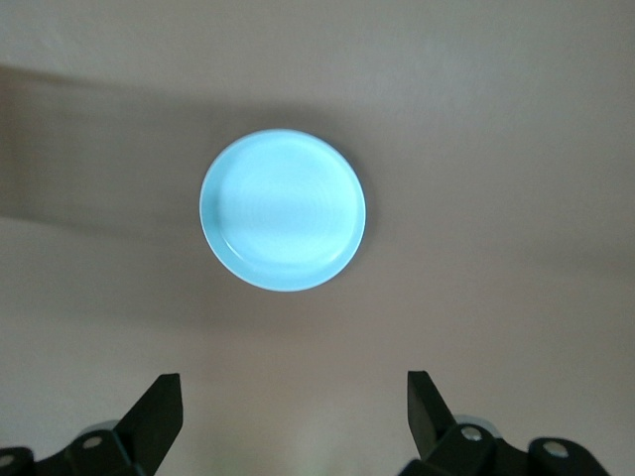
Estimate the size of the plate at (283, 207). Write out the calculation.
Real size ≈ 18.5 cm
Edge pixels: (199, 210), (365, 210)
Size in pixels = 365 − 199 = 166 px
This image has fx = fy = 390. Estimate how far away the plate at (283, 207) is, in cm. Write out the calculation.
Distance = focal length × real size ÷ size in pixels = 390 × 18.5 ÷ 166 = 43.5 cm
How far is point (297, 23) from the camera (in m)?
0.372
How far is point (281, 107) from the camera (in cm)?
40.0
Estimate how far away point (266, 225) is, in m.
0.445
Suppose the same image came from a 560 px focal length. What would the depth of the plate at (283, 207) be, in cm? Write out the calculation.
Distance = focal length × real size ÷ size in pixels = 560 × 18.5 ÷ 166 = 62.4 cm
